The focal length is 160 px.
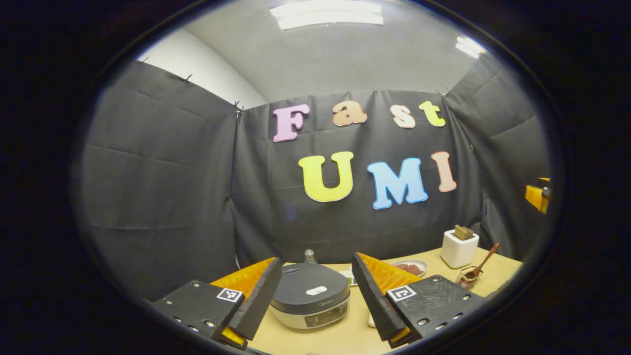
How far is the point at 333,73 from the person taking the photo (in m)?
2.332

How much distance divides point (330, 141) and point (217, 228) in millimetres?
1019

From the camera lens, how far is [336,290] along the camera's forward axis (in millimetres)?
281

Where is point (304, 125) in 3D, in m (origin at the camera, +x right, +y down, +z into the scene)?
(-0.079, -0.468, 1.116)

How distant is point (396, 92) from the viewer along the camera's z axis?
41.21 inches

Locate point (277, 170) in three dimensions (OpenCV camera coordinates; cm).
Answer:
(-25.7, -7.7, 103.9)

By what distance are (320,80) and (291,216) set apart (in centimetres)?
305.5

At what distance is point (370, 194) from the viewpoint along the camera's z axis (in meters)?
0.881

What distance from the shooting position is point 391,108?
39.60 inches

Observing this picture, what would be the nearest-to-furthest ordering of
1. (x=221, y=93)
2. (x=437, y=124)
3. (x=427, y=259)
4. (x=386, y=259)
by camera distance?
(x=427, y=259), (x=386, y=259), (x=437, y=124), (x=221, y=93)

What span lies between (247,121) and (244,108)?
0.285 m

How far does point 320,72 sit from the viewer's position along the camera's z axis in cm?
237.0

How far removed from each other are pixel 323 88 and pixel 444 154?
9.549 ft

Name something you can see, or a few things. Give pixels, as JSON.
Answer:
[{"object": "wooden table", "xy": [345, 335]}, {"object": "white toaster", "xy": [458, 248]}, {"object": "white button", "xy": [316, 291]}, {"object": "wire chopstick holder", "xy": [465, 280]}, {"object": "wooden spoon", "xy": [488, 256]}, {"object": "small bottle", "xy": [309, 256]}]

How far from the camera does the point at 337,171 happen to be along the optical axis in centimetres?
95.6

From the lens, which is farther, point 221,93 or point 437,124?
point 221,93

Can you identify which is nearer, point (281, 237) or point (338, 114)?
point (281, 237)

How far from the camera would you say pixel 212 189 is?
921 millimetres
